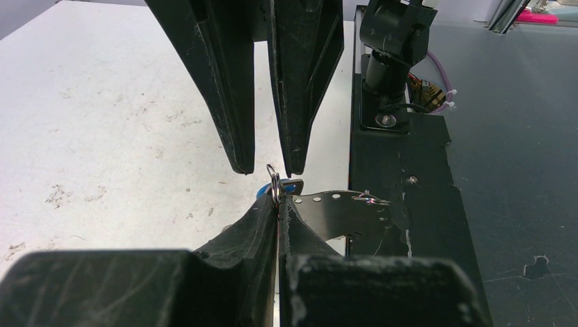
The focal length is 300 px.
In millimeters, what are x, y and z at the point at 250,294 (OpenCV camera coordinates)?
(-8, 28, 65)

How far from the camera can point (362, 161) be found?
0.391 m

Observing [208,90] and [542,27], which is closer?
[208,90]

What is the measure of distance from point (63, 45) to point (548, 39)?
38.51 inches

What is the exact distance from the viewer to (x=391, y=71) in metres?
0.424

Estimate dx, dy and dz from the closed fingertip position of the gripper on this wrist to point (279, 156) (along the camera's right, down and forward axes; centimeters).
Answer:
(-0.6, -3.1, 24.8)

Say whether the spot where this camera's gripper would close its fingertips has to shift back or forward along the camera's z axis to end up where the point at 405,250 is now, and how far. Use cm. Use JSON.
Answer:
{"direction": "forward", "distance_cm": 16.4}

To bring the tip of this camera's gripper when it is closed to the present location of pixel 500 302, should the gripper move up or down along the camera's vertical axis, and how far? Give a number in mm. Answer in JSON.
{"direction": "down", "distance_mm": 114}

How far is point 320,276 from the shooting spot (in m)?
0.031

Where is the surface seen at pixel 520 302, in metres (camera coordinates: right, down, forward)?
(0.225, 0.131, 0.281)

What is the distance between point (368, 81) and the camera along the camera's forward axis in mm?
457

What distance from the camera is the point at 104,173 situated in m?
0.378

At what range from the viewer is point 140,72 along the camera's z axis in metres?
0.518

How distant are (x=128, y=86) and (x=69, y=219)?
0.829ft

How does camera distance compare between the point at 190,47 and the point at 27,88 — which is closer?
the point at 190,47

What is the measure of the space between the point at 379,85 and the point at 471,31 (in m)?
0.342

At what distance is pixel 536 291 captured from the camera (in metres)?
0.287

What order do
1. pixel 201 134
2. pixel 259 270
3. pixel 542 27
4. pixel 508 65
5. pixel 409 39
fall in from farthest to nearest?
pixel 542 27, pixel 508 65, pixel 201 134, pixel 409 39, pixel 259 270

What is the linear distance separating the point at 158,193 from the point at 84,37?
45.7 centimetres

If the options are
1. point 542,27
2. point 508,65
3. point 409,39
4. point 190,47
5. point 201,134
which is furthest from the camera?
point 542,27

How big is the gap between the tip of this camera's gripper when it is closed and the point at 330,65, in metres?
0.077

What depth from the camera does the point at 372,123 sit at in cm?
42.7

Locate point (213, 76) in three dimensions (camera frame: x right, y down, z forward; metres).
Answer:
(-0.031, -0.038, 0.123)

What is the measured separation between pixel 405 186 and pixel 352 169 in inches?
2.68

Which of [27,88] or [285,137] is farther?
[27,88]

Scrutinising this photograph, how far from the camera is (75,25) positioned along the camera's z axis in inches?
24.74

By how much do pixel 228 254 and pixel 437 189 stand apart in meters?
0.351
